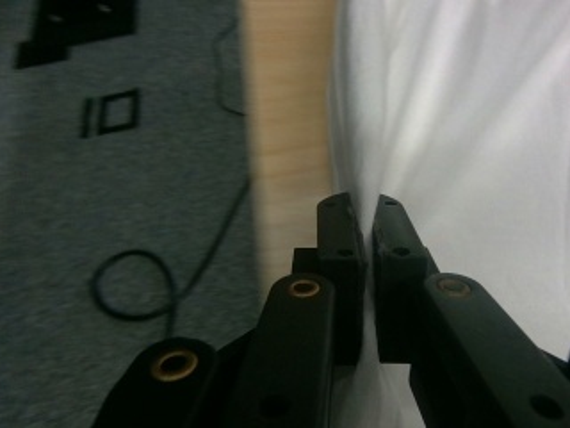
Distance (pixel x=219, y=257, the counter at x=287, y=134):
23.4 inches.
deeper of the counter at x=287, y=134 and pixel x=77, y=111:
Pixel x=77, y=111.
3D distance between pixel x=77, y=111 and pixel x=18, y=229:
11.5 inches.
pixel x=310, y=106 depth value:
6.2 inches.
estimated depth of pixel x=219, y=257:
28.6 inches.
camera range to pixel x=150, y=150:
33.6 inches.
which nearer pixel x=353, y=264 vs pixel x=303, y=56:
Pixel x=353, y=264.
